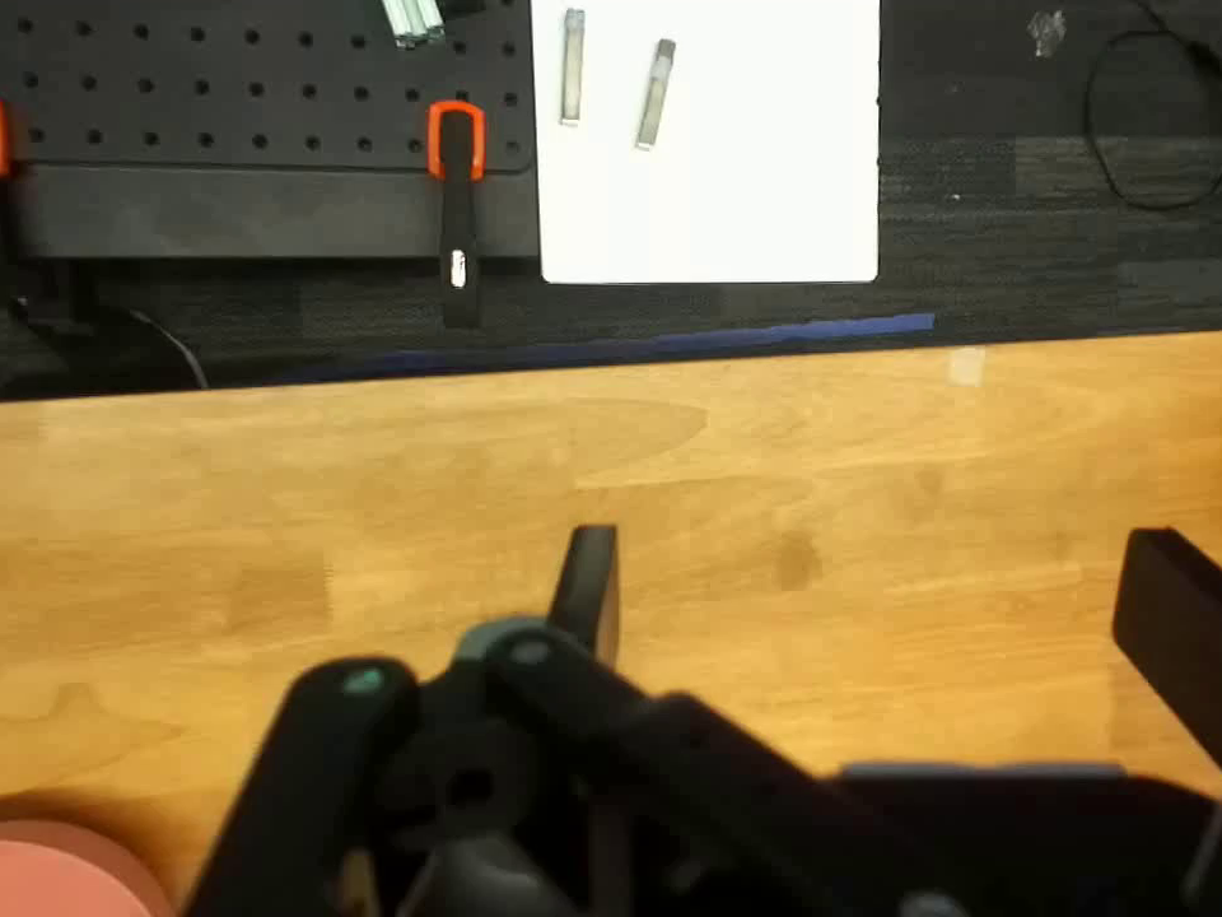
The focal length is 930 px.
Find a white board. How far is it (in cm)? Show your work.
Position in the image: (710, 177)
Edges: (536, 142), (878, 142)
Size in the image = 878 − 536 = 342 px
Physical size ≈ 23.7 cm
Distance = focal length × physical size / size in the image = 930 × 23.7 / 342 = 64.4 cm
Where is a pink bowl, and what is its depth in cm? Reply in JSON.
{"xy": [14, 880], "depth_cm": 51.2}
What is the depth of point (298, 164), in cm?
55.2
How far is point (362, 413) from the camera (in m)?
0.529
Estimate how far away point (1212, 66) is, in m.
1.516
